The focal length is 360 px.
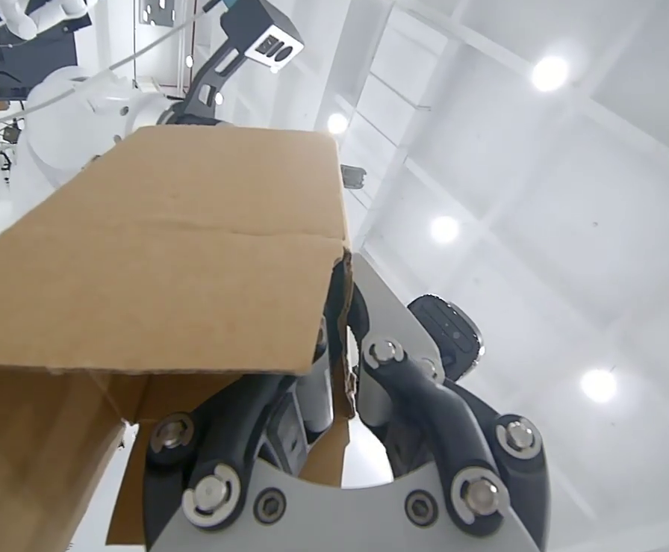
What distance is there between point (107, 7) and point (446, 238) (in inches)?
482.29

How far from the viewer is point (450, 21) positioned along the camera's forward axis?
276.79 inches

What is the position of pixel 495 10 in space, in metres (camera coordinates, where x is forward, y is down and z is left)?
(6.451, -5.182, -3.144)

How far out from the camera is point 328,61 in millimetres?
8556

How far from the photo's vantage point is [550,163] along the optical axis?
666.7 cm

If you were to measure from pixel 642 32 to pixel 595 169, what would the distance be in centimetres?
225.2

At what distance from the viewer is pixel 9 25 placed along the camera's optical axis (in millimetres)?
1548

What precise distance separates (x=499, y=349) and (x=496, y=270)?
6.273 feet

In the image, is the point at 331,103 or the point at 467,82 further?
the point at 331,103

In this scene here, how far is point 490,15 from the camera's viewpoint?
21.447 feet

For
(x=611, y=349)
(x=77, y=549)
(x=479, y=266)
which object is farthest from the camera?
(x=479, y=266)

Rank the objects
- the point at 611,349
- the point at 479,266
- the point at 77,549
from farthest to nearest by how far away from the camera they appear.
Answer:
the point at 479,266, the point at 611,349, the point at 77,549

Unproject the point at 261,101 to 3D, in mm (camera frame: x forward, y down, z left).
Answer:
(11069, -5553, 2322)

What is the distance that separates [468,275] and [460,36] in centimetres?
521.3

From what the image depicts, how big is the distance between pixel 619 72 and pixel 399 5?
4.769m

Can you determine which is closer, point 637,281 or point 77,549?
point 77,549

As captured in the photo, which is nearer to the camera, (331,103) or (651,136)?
(651,136)

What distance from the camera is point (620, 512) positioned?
7033mm

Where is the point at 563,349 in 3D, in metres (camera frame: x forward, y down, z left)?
(7.305, 1.552, -4.786)

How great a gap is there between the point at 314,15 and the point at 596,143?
23.668 ft

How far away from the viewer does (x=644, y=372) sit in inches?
250.02

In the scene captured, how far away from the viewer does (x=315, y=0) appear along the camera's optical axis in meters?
8.472

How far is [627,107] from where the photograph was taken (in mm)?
5563
